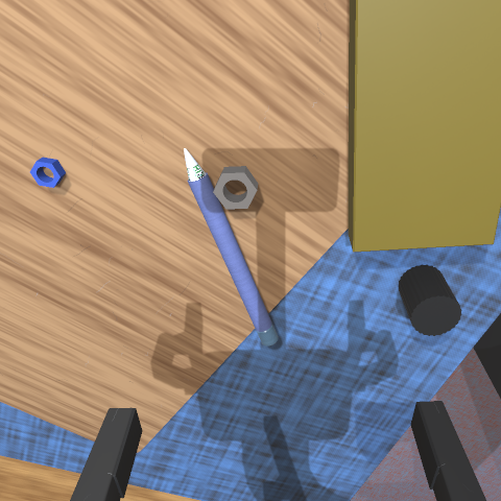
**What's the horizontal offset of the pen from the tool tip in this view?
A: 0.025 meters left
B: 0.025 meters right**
A

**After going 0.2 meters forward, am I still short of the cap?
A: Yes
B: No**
B

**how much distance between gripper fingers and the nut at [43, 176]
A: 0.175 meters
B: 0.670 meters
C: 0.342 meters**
A

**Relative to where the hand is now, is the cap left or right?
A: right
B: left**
A

